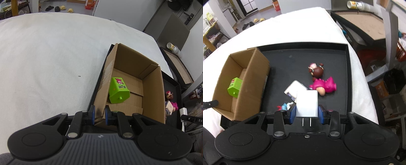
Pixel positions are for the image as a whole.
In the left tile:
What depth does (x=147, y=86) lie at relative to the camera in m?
0.276

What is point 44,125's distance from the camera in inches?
2.51

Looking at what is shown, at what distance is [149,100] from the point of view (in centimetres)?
24.6

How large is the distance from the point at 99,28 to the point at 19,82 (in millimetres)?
444

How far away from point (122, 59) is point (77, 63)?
0.453 ft

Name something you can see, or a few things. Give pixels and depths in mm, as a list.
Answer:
- cardboard box [152, 91]: 245 mm

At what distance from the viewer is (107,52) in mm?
354

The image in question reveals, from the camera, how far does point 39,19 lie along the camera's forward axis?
36.9 cm

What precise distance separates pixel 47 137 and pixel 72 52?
30.2 centimetres

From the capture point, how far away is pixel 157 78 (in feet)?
0.781

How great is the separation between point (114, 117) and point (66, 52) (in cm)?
28.4

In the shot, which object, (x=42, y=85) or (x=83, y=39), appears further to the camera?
(x=83, y=39)

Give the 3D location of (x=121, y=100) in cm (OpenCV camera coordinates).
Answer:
(5.4, 4.0, 23.7)

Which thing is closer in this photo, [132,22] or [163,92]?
[163,92]

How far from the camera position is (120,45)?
0.751 ft

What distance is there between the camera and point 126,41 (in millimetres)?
451

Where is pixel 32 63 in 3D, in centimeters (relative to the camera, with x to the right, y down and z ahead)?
(-21.9, -7.1, 24.2)

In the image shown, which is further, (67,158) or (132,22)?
(132,22)
